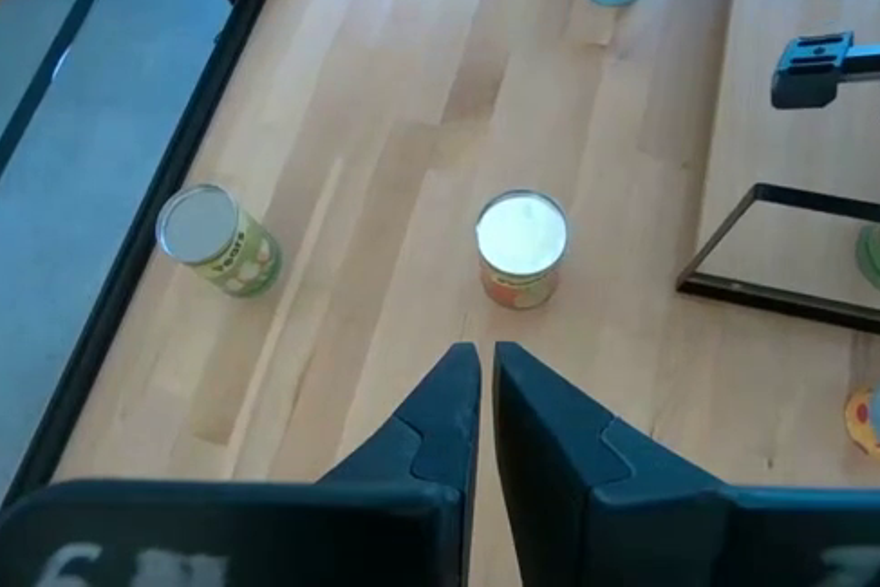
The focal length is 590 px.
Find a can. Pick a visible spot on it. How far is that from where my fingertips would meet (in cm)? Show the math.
Where the fingertips would meet: at (480, 369), depth ≈ 11.0 cm
Can: at (210, 233), depth ≈ 45.9 cm
Ahead = object depth − fingertip depth = 45.9 − 11.0 = 34.9 cm
Right of the fingertips ≈ -18.0 cm
Down from the fingertips ≈ -4.6 cm
Distance = √(ahead² + right² + down²) = √(34.9² + (-18.0)² + (-4.6)²) = 39.5 cm
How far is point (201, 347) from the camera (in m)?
0.53
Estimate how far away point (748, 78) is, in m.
0.50
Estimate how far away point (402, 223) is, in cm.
54.4
